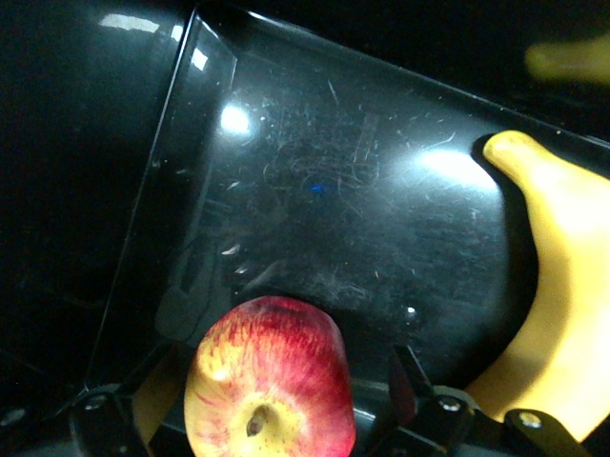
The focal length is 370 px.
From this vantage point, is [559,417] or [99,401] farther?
[559,417]

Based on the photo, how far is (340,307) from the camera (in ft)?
0.619

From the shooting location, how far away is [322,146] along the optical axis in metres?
0.178

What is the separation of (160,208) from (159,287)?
42mm

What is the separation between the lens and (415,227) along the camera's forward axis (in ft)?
0.591

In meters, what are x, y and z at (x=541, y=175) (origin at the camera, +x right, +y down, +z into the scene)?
(0.098, -0.024, 0.154)

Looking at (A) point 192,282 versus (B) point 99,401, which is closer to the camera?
(B) point 99,401

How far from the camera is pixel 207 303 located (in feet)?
0.635

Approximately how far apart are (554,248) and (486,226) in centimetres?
3.1

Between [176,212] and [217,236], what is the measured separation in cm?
2.4

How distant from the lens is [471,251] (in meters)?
0.180

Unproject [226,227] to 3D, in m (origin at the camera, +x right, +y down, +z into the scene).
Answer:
(-0.041, -0.003, 0.187)

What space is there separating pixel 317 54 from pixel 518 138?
9.7cm

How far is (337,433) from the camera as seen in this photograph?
128mm

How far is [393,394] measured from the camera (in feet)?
0.491

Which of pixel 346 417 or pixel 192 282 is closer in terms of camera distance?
pixel 346 417

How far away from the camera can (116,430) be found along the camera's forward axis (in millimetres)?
93
